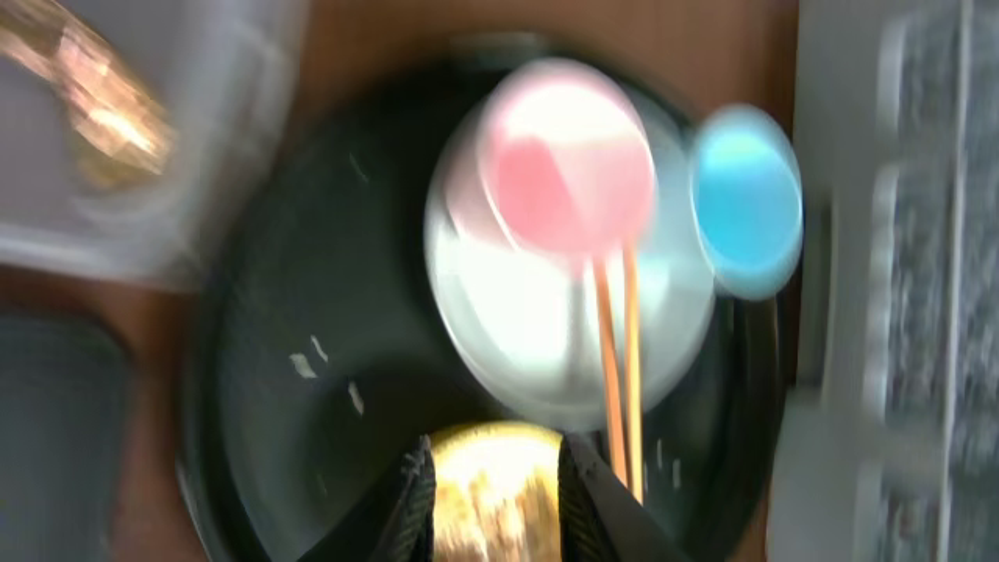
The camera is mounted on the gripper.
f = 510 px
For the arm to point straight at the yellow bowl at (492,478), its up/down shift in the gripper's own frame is 13 cm down.
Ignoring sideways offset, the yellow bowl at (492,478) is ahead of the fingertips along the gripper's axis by 12 cm.
